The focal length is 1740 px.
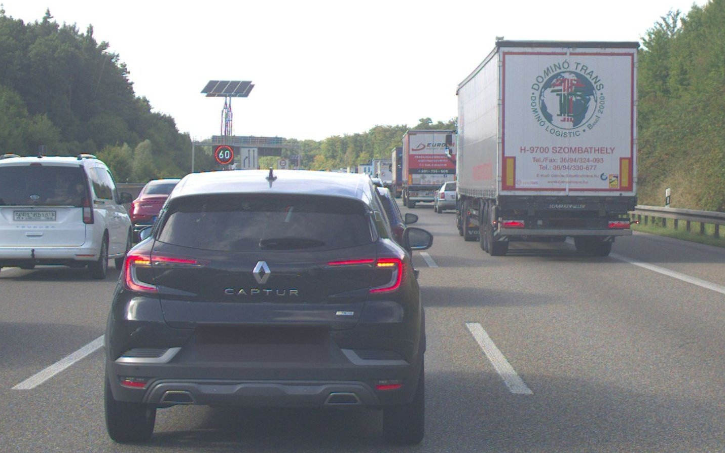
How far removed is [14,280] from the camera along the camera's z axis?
24.8m

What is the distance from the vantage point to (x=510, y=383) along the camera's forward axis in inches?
509

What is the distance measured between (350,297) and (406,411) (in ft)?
2.19

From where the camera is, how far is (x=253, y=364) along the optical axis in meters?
9.18

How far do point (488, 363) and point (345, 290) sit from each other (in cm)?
541

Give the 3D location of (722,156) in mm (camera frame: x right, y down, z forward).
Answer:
(13835, -2658, 66528)

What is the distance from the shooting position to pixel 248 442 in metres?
9.77

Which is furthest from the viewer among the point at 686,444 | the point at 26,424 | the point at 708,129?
the point at 708,129

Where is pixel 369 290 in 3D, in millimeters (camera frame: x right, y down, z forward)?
(38, 331, 9058)

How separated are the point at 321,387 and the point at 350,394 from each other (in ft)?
0.50

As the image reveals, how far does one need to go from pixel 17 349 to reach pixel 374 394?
22.3 ft

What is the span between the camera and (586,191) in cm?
3116

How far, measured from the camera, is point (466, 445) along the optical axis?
389 inches

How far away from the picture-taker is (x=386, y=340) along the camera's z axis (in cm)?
914

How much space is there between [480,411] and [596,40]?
66.8ft

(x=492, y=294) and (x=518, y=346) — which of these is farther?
(x=492, y=294)

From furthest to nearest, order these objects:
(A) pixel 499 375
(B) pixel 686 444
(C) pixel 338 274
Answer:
(A) pixel 499 375 → (B) pixel 686 444 → (C) pixel 338 274

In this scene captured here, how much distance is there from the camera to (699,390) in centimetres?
1265

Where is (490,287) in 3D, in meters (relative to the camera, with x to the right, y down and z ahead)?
(1.79, 0.85, 24.33)

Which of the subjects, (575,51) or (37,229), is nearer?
(37,229)

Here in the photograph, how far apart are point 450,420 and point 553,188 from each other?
20420 mm

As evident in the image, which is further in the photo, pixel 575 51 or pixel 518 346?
pixel 575 51

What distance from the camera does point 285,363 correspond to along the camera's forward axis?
356 inches
